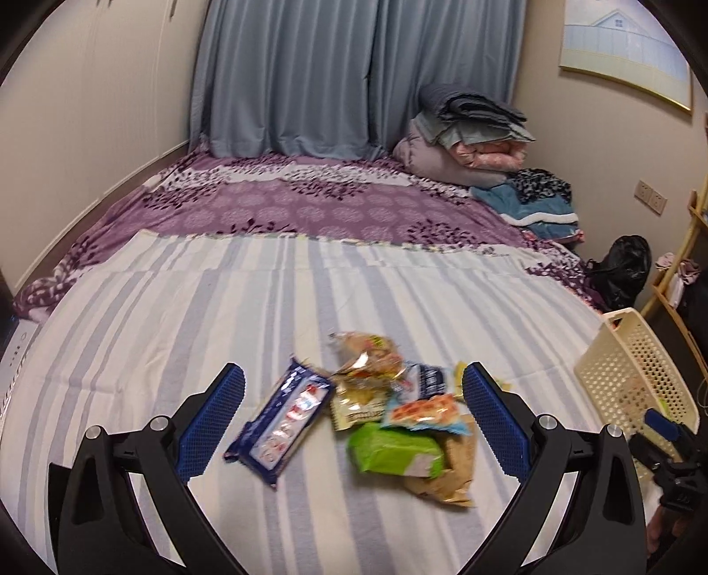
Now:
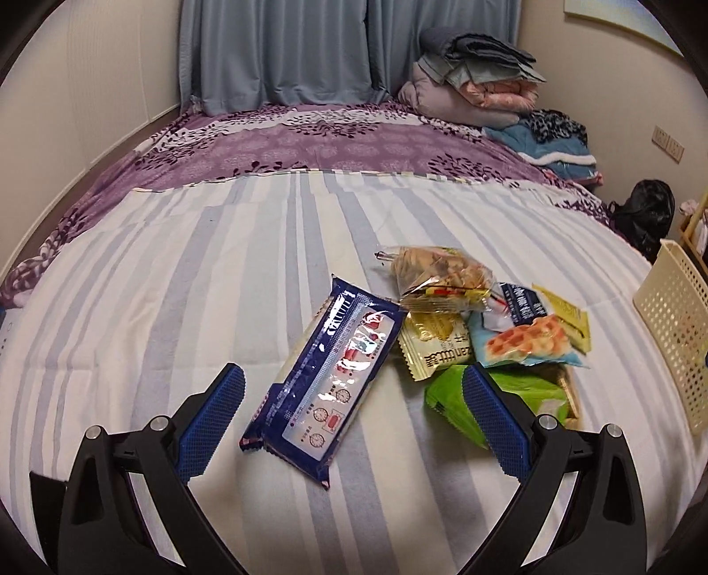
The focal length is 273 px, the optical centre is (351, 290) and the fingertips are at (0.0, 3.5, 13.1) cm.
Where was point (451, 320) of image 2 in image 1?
[374, 391]
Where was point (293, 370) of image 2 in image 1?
[259, 414]
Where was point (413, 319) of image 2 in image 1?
[343, 389]
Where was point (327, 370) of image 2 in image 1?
[280, 417]
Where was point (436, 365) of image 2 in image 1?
[353, 421]
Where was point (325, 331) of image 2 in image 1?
[281, 393]
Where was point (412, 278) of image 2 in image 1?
[348, 359]
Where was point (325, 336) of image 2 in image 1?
[281, 396]
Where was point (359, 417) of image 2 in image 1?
[302, 448]
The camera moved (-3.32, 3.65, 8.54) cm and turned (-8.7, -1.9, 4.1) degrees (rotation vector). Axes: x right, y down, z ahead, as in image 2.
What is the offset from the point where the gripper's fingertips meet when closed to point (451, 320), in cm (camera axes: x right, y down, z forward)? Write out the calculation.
Match in image 1: (374, 391)
Lens distortion: small
Corrected for the turn = (374, 391) rotated by (8.7, 1.9, -4.1) degrees = (387, 344)
Parallax in x = 387 − 451 = -64 px
Pixels from centre = 387 − 351 = 36 px
Depth = (focal length × move right − pixels from centre × move ahead) ÷ parallax = (273 × (-3.32) − 36 × 8.54) ÷ (-64) = (-906.36 − 307.44) ÷ (-64) = -1213.8 ÷ (-64) = 19.0 cm
Right of the camera ≈ 7.3 cm
Down from the camera ≈ 2.2 cm
Offset = (right, down, depth) − fingertips = (7.3, 2.2, 19.0) − (0.0, 3.5, 13.1) = (7.3, -1.3, 5.9) cm
Would closing now pinch that exact spot? no
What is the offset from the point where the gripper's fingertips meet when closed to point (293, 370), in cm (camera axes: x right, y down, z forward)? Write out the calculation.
Match in image 1: (259, 414)
Lens distortion: too large to triangulate
Estimated depth ≈ 13.7 cm
Right of the camera ≈ -3.1 cm
Down from the camera ≈ 4.2 cm
Offset = (right, down, depth) − fingertips = (-3.1, 4.2, 13.7) − (0.0, 3.5, 13.1) = (-3.1, 0.7, 0.6) cm
Would closing now pinch that exact spot? maybe
